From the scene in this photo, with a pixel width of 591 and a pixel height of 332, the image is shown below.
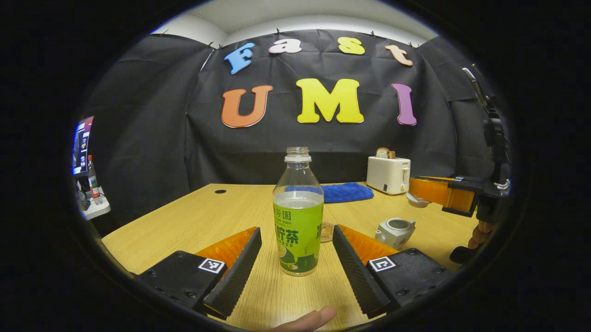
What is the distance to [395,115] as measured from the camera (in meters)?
0.59

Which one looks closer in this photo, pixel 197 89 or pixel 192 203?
pixel 192 203

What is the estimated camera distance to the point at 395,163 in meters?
0.43

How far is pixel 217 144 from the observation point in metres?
0.63

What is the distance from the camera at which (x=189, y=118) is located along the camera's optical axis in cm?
59.8

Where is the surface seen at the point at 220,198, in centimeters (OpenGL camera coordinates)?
(-25.5, -12.1, -44.3)

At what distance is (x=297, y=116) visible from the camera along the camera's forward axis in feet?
1.98

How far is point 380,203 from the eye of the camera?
0.40 m

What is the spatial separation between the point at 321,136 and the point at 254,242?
567 mm

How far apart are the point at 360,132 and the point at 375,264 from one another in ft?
2.14

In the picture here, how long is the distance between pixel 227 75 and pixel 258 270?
3.111ft

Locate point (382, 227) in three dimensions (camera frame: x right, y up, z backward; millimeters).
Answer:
(136, -106, -180)

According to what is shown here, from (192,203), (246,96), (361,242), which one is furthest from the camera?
(246,96)

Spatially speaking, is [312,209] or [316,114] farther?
[316,114]

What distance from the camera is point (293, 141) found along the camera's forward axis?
614mm

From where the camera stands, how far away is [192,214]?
0.987ft

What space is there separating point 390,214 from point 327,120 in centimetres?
49.2

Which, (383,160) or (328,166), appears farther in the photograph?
(328,166)

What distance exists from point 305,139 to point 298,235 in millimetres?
532

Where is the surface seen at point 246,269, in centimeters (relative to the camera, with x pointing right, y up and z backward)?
(-3.9, -9.2, -8.5)

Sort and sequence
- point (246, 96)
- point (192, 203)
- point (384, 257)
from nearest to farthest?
point (384, 257), point (192, 203), point (246, 96)

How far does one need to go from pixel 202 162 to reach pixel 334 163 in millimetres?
660

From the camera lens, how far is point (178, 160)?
570 millimetres
